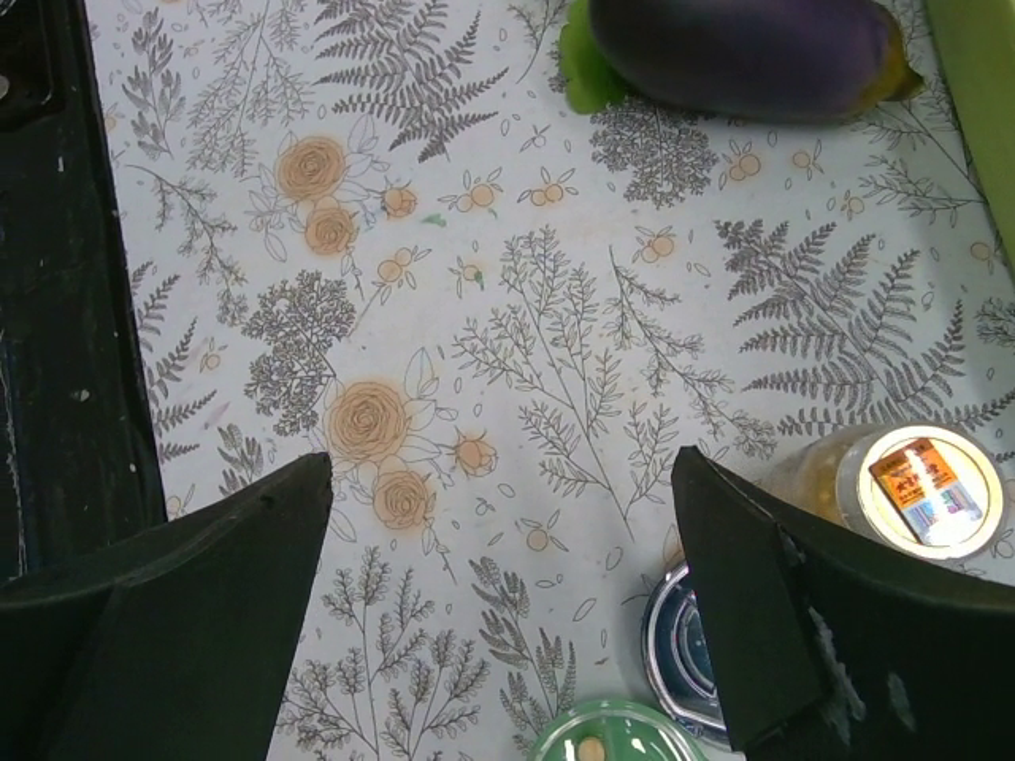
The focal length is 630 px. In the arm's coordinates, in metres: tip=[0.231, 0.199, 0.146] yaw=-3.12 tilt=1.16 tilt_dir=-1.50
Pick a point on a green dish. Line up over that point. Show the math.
Green dish: at (617, 738)
Going straight down, the gripper lands at: (544, 514)
Offset right in the image ≈ 0.027 m
Offset up in the image ≈ -0.086 m
Image right, in the arm's axes = (cos(yaw), sin(yaw)) = (cos(-3.12), sin(-3.12)) = (-1.000, -0.022)
Image up, in the arm's axes = (-sin(yaw), cos(yaw)) = (0.022, -1.000)
Move = offset right × image right + offset up × image up = 0.027 × (-1.000, -0.022) + (-0.086) × (0.022, -1.000) = (-0.029, 0.085) m
New position = tip + move = (0.231, 0.199) + (-0.029, 0.085) = (0.202, 0.284) m
Length of the move = √((-0.029)² + 0.085²) = 0.090 m
Lined up to begin with (within 0.02 m)? 0.090 ≥ 0.02, so no
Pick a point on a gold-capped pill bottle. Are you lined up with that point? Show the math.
Gold-capped pill bottle: at (928, 484)
Going straight down, the gripper lands at: (544, 514)
Offset right in the image ≈ 0.112 m
Offset up in the image ≈ -0.002 m
Image right, in the arm's axes = (cos(yaw), sin(yaw)) = (cos(-3.12), sin(-3.12)) = (-1.000, -0.022)
Image up, in the arm's axes = (-sin(yaw), cos(yaw)) = (0.022, -1.000)
Move = offset right × image right + offset up × image up = 0.112 × (-1.000, -0.022) + (-0.002) × (0.022, -1.000) = (-0.112, 0.000) m
New position = tip + move = (0.231, 0.199) + (-0.112, 0.000) = (0.119, 0.199) m
Length of the move = √((-0.112)² + 0.000²) = 0.112 m
Lined up (within 0.02 m)? 0.112 ≥ 0.02, so no
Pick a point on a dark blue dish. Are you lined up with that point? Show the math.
Dark blue dish: at (685, 653)
Going straight down, the gripper lands at: (544, 514)
Offset right in the image ≈ 0.055 m
Offset up in the image ≈ -0.055 m
Image right, in the arm's axes = (cos(yaw), sin(yaw)) = (cos(-3.12), sin(-3.12)) = (-1.000, -0.022)
Image up, in the arm's axes = (-sin(yaw), cos(yaw)) = (0.022, -1.000)
Move = offset right × image right + offset up × image up = 0.055 × (-1.000, -0.022) + (-0.055) × (0.022, -1.000) = (-0.056, 0.054) m
New position = tip + move = (0.231, 0.199) + (-0.056, 0.054) = (0.175, 0.253) m
Length of the move = √((-0.056)² + 0.054²) = 0.078 m
Lined up (within 0.02 m)? 0.078 ≥ 0.02, so no
